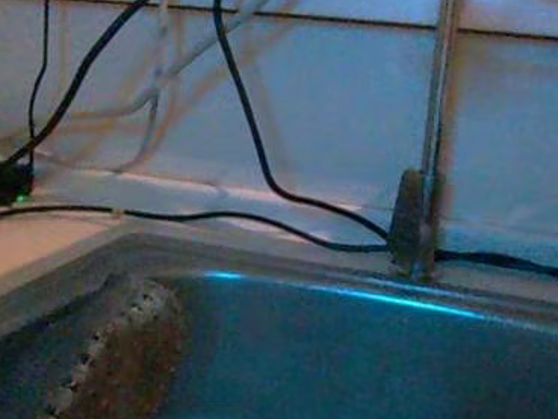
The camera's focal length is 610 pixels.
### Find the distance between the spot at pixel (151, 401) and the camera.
Around 8.8 centimeters.

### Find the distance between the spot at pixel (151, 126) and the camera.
Around 60.9 centimeters.

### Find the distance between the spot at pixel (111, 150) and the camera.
Around 63.7 centimeters.

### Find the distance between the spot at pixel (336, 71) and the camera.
Around 52.9 centimeters.

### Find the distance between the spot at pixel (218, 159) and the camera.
Around 59.8 centimeters.

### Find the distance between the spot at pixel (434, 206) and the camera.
Around 47.5 centimeters.

